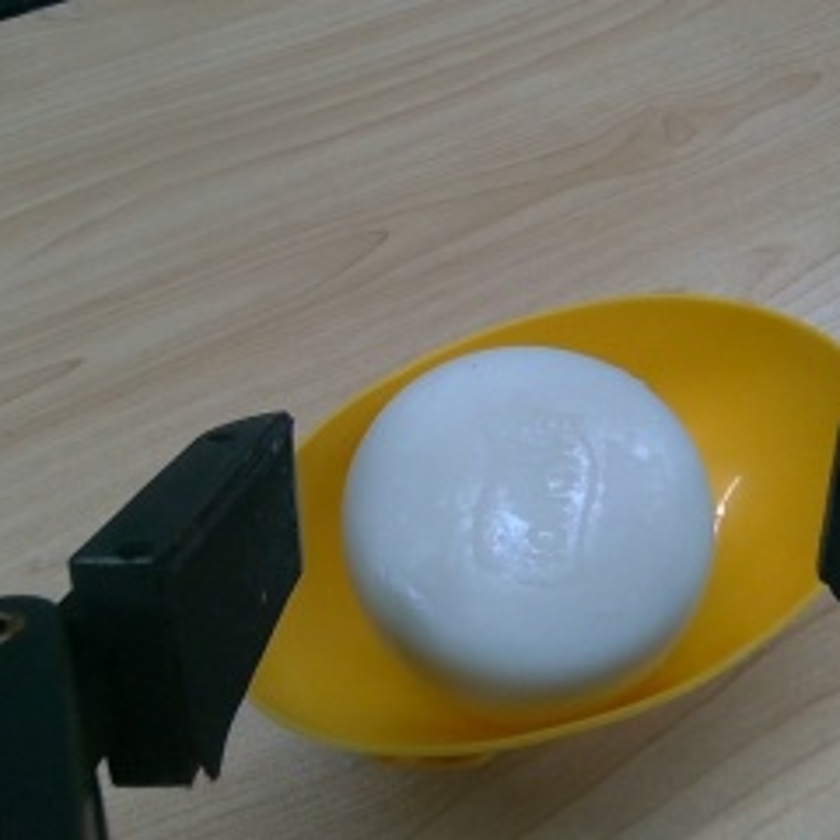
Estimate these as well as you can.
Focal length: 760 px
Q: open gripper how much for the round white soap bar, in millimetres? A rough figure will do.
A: 61 millimeters
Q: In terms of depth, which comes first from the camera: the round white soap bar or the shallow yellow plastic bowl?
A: the round white soap bar
